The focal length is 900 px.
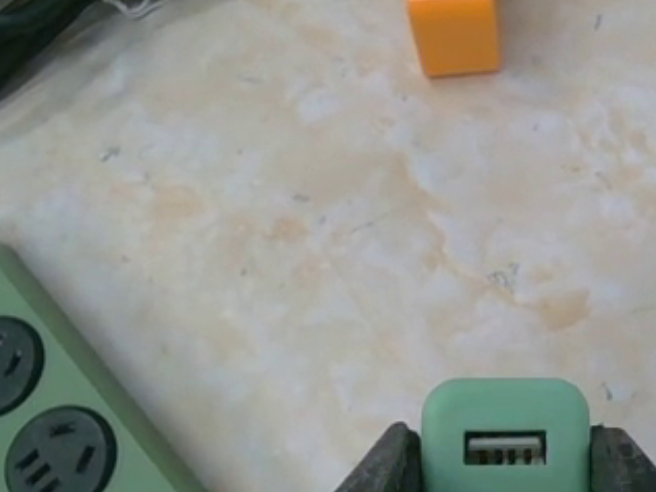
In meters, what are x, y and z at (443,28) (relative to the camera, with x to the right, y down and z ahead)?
(0.043, -0.080, 0.337)

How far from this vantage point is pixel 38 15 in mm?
387

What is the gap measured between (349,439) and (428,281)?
65mm

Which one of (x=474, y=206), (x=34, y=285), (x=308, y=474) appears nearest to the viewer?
(x=308, y=474)

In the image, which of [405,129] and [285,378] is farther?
[405,129]

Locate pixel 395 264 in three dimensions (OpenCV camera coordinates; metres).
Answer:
(0.026, 0.007, 0.342)

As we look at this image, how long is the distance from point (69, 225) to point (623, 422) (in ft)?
0.76

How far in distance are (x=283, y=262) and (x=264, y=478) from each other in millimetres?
82

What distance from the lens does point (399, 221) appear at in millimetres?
349

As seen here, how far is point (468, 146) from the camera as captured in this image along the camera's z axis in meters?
0.35

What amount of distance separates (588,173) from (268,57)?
14.5 cm

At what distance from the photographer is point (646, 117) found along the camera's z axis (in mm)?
338

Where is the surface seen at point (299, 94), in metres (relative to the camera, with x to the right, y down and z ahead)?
(-0.009, -0.061, 0.385)

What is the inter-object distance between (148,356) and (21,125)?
0.404ft

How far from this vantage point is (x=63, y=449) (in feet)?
1.03

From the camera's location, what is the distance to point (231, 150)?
0.38 m

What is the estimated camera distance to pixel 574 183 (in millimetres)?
335

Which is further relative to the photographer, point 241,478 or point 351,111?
point 351,111

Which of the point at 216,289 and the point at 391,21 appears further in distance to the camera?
the point at 391,21

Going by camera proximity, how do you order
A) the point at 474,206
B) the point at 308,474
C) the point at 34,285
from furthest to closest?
1. the point at 34,285
2. the point at 474,206
3. the point at 308,474

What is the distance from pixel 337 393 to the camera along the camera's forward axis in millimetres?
328

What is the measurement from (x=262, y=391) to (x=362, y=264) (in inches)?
2.33

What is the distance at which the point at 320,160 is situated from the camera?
36.9cm
